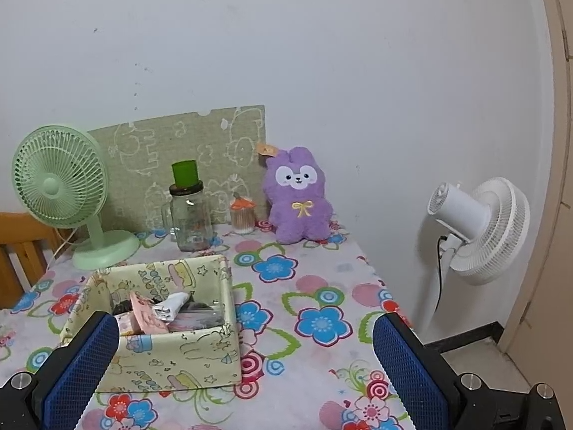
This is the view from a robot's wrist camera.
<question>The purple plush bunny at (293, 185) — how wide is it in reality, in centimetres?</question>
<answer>11.9 centimetres.</answer>
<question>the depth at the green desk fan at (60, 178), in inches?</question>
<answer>19.3 inches.</answer>
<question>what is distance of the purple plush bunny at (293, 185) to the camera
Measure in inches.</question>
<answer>25.1 inches.</answer>
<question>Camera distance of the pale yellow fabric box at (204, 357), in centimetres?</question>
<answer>29.7 centimetres.</answer>
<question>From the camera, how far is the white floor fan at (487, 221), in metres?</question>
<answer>0.578 metres.</answer>
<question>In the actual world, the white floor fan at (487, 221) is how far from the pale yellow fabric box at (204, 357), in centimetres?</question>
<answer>70.6 centimetres.</answer>
